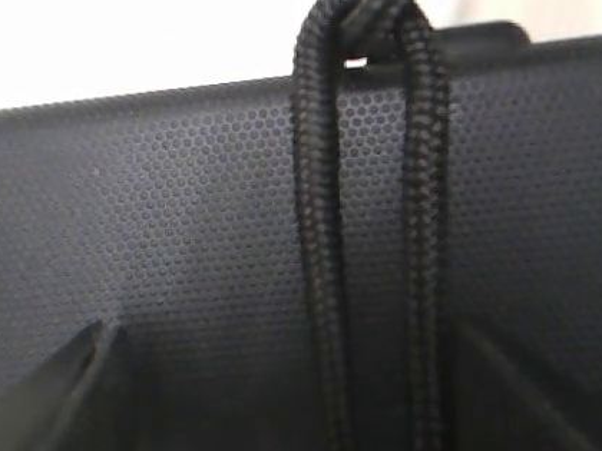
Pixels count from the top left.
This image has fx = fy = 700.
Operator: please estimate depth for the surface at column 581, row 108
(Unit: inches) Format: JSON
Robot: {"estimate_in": 4.6}
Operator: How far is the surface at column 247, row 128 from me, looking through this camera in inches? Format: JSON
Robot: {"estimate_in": 4.6}
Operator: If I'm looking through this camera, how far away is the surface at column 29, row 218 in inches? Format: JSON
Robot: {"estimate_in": 4.8}
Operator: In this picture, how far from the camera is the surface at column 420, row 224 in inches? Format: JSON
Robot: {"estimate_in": 4.5}
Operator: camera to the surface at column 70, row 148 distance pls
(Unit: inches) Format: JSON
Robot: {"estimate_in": 4.7}
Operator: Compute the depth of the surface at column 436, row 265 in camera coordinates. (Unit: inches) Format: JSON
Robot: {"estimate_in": 4.5}
